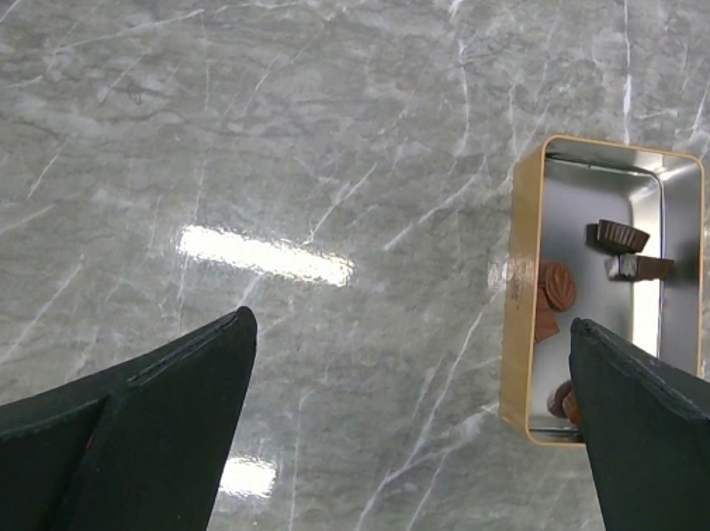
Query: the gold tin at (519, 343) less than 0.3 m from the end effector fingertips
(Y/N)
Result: Y
